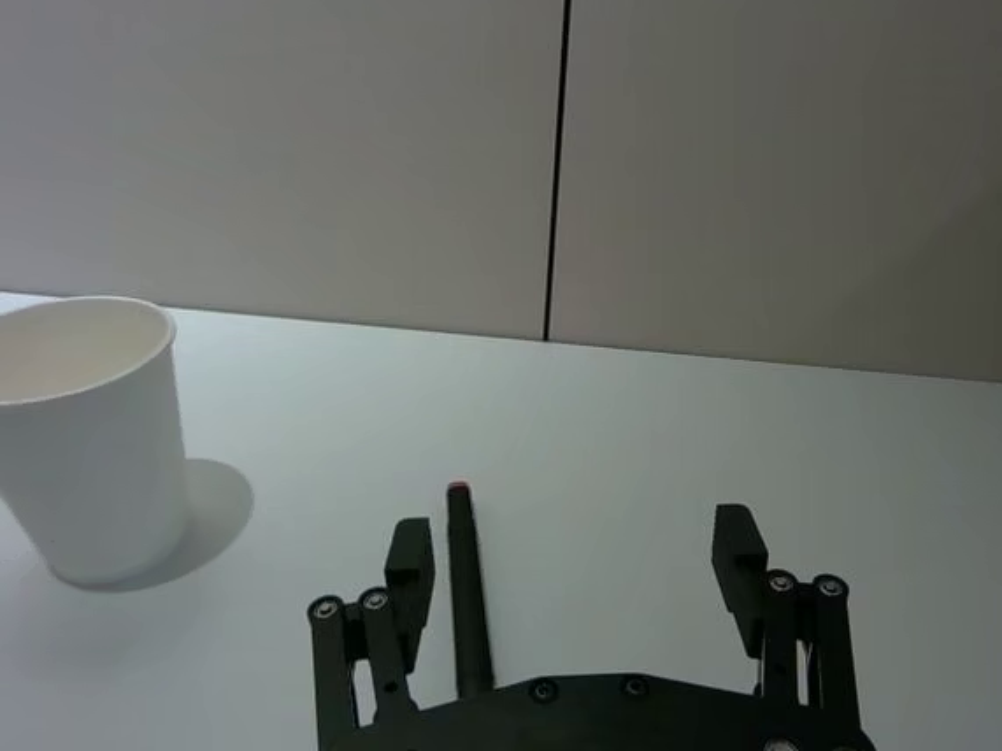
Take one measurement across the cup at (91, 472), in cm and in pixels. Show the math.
Actual size ≈ 13.5 cm
Endpoints: (84, 297), (97, 582)
Size in the image = √((97 − 84)² + (582 − 297)²) = 285 px
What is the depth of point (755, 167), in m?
0.471
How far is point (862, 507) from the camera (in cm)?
41.1
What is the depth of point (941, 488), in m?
0.429
